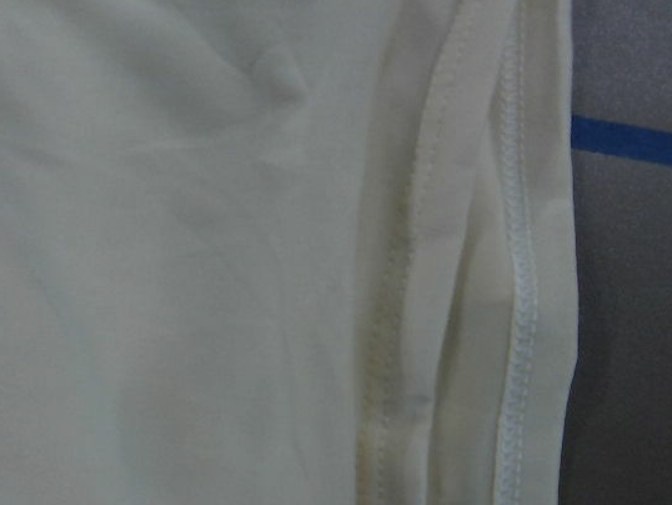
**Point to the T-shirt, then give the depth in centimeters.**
(x=182, y=243), 17 cm

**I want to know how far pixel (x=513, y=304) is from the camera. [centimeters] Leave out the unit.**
16

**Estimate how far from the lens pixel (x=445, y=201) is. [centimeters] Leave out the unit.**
16

